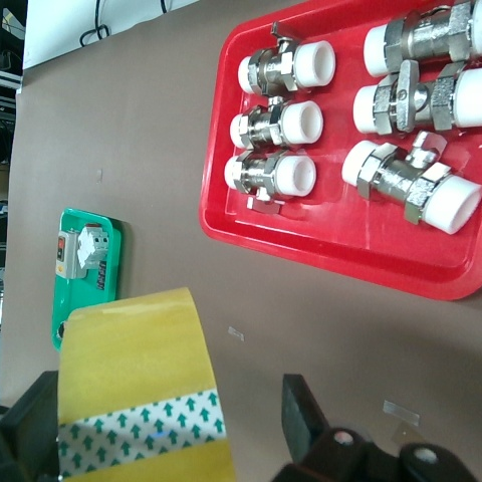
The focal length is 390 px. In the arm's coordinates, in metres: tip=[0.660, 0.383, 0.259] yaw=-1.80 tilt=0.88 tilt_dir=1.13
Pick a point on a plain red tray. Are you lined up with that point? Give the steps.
Plain red tray: at (328, 230)
Spot straight below the gripper: (421, 318)
Offset right in the image: about -0.085 m
Offset up in the image: about 0.083 m
Image right, in the arm's axes = (cos(yaw), sin(yaw)) = (cos(-1.80), sin(-1.80)) = (-0.227, -0.974)
Image up, in the arm's axes = (-sin(yaw), cos(yaw)) = (0.974, -0.227)
Move = offset right * image right + offset up * image up = -0.085 * (-0.227, -0.974) + 0.083 * (0.974, -0.227) = (0.100, 0.064) m
Goal = tip + move = (0.660, 0.383) + (0.100, 0.064) = (0.760, 0.447) m
Distance to move = sqrt(0.100^2 + 0.064^2) = 0.119 m
Lined up (within 0.02 m)? 0.119 >= 0.02, so no
